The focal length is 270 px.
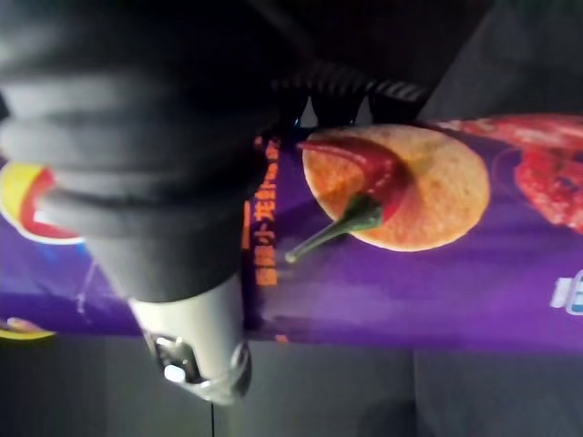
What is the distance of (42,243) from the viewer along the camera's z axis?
0.081 meters

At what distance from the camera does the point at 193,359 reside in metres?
0.071

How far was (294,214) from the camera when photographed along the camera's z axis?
0.075 metres

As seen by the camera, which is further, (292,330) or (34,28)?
(292,330)

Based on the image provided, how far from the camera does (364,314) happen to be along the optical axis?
0.078 m

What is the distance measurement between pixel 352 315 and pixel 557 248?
0.055 m

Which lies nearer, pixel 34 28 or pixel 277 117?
pixel 34 28

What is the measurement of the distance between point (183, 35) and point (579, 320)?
115mm

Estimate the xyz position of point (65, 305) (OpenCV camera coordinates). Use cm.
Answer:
(-6.8, 2.4, 8.5)

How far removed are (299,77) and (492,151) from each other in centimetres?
5.7

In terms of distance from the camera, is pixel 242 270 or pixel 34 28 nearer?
pixel 34 28

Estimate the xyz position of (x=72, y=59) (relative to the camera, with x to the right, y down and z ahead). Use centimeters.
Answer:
(-3.0, -2.4, 3.8)

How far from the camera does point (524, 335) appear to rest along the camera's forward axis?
0.077 metres

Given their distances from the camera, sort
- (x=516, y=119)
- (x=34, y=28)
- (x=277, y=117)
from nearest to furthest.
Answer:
(x=34, y=28) → (x=277, y=117) → (x=516, y=119)

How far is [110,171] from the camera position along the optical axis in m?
0.046

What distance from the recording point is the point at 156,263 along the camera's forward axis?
0.057 metres

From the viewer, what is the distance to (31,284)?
8.4 cm

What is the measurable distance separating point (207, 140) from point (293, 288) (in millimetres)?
47

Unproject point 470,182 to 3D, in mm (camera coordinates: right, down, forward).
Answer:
(50, -13, 74)

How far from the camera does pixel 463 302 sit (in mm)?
75

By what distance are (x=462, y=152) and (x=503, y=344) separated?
0.186ft

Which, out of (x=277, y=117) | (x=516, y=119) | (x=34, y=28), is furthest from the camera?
(x=516, y=119)

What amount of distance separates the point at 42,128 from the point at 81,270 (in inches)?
2.08
